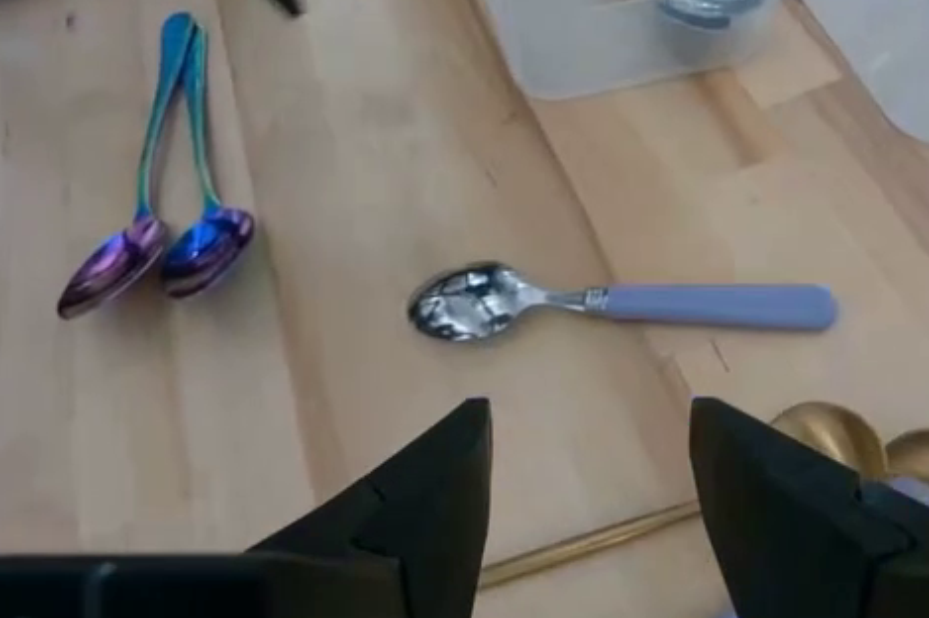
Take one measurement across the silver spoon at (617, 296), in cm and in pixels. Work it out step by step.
Actual size ≈ 16.6 cm
Opposite edges: (408, 304), (826, 290)
Size in pixels = √((826 − 408)² + (304 − 290)²) = 418 px
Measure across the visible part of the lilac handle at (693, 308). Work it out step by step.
Actual size ≈ 8.8 cm
Opposite edges: (605, 308), (836, 308)
Size in pixels = 836 − 605 = 231 px
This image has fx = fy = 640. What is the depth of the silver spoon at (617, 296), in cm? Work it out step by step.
Depth = focal length × actual size / size in pixels = 640 × 16.6 / 418 = 25.4 cm
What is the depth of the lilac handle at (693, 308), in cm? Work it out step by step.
Depth = focal length × actual size / size in pixels = 640 × 8.8 / 231 = 24.4 cm
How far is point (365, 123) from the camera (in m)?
0.321
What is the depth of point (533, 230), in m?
0.279
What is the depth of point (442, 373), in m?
0.255
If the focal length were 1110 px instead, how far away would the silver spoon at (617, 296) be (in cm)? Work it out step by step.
Depth = focal length × actual size / size in pixels = 1110 × 16.6 / 418 = 44.1 cm
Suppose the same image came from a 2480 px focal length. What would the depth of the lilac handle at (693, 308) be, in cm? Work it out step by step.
Depth = focal length × actual size / size in pixels = 2480 × 8.8 / 231 = 94.5 cm
